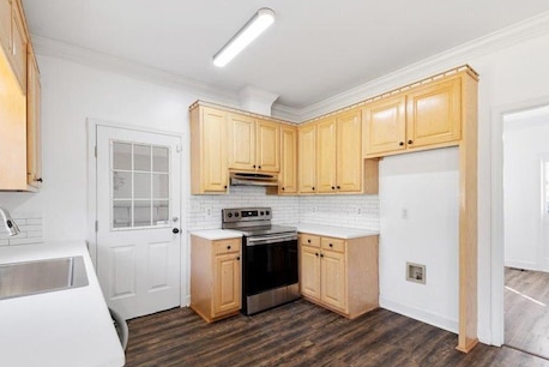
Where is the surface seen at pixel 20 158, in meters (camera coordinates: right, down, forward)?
(-1.68, -0.15, 1.96)

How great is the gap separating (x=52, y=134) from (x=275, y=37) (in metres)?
2.28

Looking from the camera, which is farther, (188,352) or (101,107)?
(101,107)

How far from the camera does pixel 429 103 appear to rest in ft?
8.86

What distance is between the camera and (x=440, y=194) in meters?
2.86

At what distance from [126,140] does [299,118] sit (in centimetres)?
266

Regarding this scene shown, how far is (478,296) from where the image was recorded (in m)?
2.51

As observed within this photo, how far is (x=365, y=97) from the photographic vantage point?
3.78 meters

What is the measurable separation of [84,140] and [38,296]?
7.24 feet

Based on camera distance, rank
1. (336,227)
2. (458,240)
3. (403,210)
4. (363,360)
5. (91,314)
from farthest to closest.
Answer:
(336,227) → (403,210) → (458,240) → (363,360) → (91,314)

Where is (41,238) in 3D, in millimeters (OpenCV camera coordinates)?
(-2134, 513, 2653)

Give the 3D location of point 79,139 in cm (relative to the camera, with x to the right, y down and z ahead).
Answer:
(-192, -42, 293)

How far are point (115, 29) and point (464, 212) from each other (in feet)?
11.2

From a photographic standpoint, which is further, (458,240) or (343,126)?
(343,126)

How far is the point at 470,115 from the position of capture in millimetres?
2524

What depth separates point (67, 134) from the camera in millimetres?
2879

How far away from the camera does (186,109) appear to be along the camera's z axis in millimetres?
3595

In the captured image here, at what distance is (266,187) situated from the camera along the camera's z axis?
4227 millimetres

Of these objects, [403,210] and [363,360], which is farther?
[403,210]

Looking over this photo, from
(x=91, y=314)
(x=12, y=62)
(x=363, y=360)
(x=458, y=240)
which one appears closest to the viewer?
(x=91, y=314)

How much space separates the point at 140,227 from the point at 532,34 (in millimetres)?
4064

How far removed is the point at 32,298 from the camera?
1.14 metres

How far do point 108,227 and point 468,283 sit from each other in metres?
3.50
